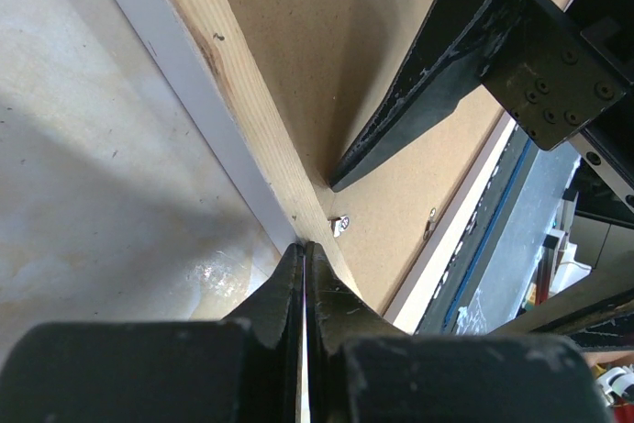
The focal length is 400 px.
How far would my fingertips travel in a straight line to get to the brown backing board at (328, 32)?
a. 8.2 centimeters
b. 40.8 centimeters
c. 23.9 centimeters
d. 14.0 centimeters
Answer:
a
